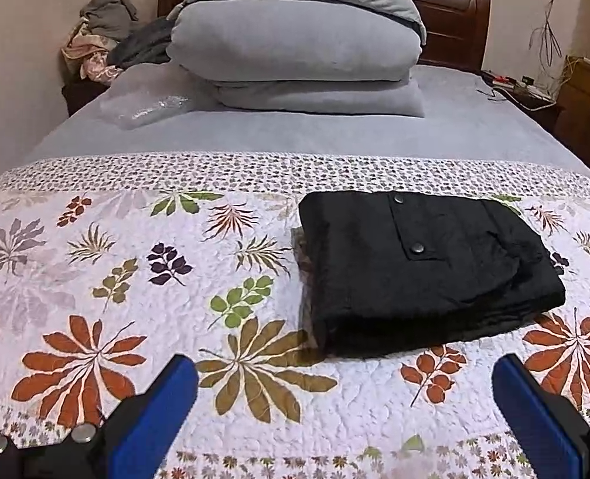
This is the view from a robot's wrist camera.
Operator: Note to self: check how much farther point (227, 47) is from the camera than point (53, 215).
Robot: 26.7 cm
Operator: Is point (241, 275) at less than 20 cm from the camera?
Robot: no
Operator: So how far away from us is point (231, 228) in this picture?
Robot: 57.8 cm
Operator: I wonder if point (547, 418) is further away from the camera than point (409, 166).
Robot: no
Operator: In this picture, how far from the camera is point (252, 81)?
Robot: 95.8 cm
